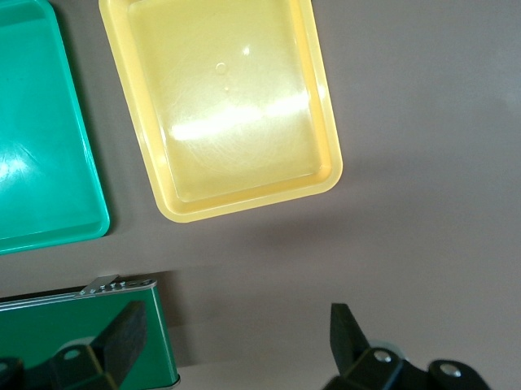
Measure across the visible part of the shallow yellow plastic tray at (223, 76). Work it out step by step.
Actual size ≈ 26.2 cm
Edges: (131, 113), (324, 75)
Size in pixels = √((324 − 131)² + (113 − 75)²) = 197 px
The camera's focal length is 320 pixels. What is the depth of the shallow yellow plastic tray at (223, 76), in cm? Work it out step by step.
Depth = focal length × actual size / size in pixels = 320 × 26.2 / 197 = 42.6 cm
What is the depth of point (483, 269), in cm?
47.4
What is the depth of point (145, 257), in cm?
48.9
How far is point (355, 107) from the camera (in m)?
0.44
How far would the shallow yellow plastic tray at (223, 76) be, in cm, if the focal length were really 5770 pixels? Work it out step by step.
Depth = focal length × actual size / size in pixels = 5770 × 26.2 / 197 = 767.4 cm
